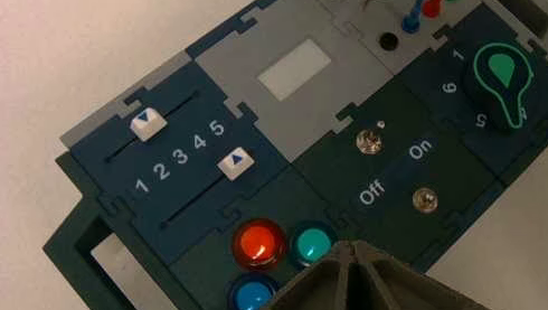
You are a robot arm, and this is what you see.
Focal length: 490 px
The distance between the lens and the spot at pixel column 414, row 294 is 9.6 centimeters.
